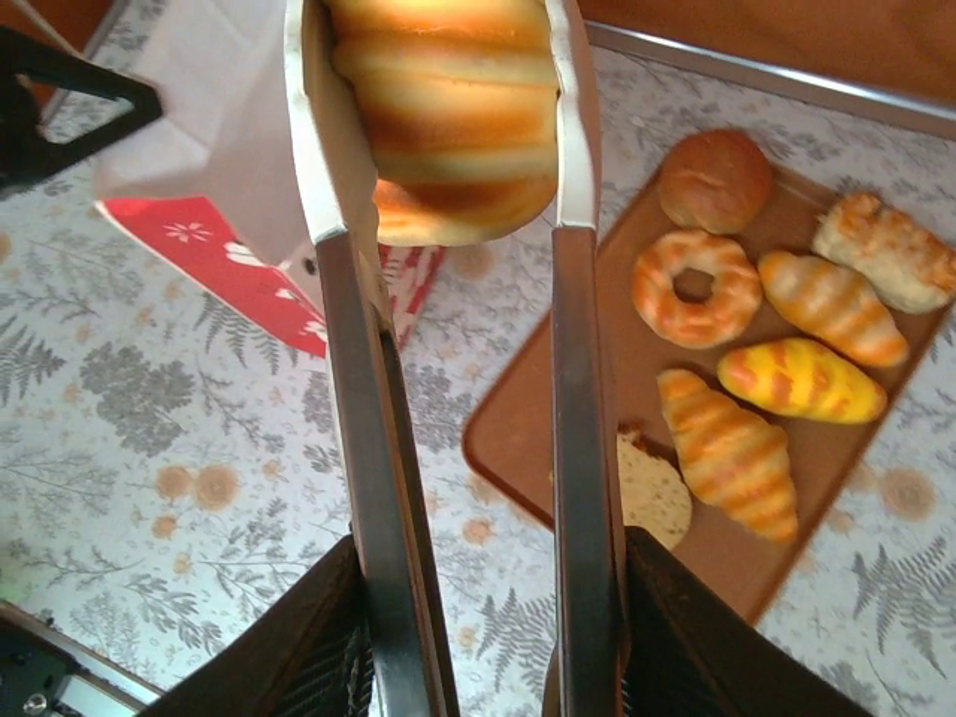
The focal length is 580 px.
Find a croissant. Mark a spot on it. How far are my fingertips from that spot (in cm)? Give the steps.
Where the fingertips would meet: at (492, 558), depth ~ 9.6 cm
Croissant: at (732, 454), depth ~ 42.2 cm
Ahead = object depth - fingertip depth = 42.2 - 9.6 = 32.6 cm
Right of the fingertips ~ 18.2 cm
Down from the fingertips ~ 3.4 cm
Distance = sqrt(ahead**2 + right**2 + down**2) = sqrt(32.6**2 + 18.2**2 + 3.4**2) = 37.5 cm
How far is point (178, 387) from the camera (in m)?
0.536
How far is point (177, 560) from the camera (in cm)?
49.4
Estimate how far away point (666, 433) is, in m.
0.476
